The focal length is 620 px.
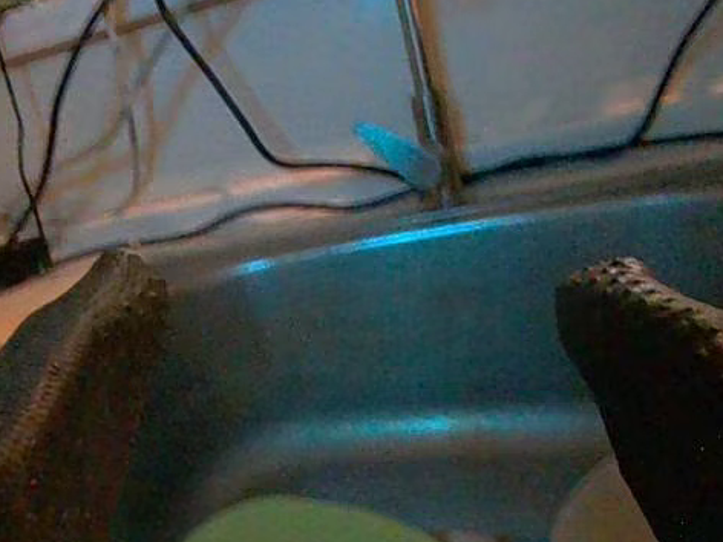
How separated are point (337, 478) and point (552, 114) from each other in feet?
1.079

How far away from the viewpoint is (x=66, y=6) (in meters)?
0.495

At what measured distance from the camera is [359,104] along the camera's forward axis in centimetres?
49.9

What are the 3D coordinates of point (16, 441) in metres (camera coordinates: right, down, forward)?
(-0.033, 0.016, 0.057)

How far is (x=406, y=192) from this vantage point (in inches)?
20.03

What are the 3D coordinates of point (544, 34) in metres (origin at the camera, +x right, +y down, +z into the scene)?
(0.140, -0.182, 0.467)

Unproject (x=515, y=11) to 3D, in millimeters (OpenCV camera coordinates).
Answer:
(117, -199, 463)

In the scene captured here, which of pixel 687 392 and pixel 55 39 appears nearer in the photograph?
pixel 687 392

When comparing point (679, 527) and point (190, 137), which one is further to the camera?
point (190, 137)

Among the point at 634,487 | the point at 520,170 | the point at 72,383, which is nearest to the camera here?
the point at 72,383

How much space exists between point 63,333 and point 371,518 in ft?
1.245

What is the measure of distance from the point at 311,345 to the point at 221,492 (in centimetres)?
12.6

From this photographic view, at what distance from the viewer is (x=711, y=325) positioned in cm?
7.4

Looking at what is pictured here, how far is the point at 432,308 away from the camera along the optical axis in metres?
0.452

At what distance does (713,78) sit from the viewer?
463mm

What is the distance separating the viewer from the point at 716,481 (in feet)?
0.233

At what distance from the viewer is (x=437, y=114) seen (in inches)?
17.97

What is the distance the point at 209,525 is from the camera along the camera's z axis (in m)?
0.428

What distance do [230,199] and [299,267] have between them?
13.8cm

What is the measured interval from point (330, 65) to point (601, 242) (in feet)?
0.814

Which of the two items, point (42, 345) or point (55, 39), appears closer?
point (42, 345)

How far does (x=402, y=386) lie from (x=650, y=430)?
1.295 ft

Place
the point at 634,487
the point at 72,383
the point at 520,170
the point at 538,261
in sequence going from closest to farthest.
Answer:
the point at 72,383 → the point at 634,487 → the point at 538,261 → the point at 520,170
